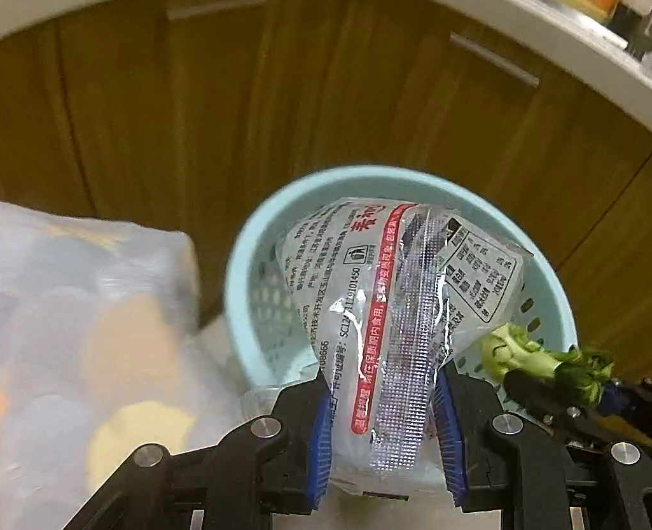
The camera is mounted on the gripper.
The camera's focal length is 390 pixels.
Determine whether the surface at 485,396 is located at a distance greater than 40 millimeters from the camera. Answer yes or no.
Yes.

How far is the surface at 633,373 beyond the surface at 376,261 as seen from the camera in mm?
408

Estimate depth: the surface at 591,144. I need it in mm.
410

Can you see whether the surface at 154,132 or the surface at 471,269 is farther from the camera?
surface at 154,132

Looking at this photo, what's the depth of the surface at 144,15 in mm?
330

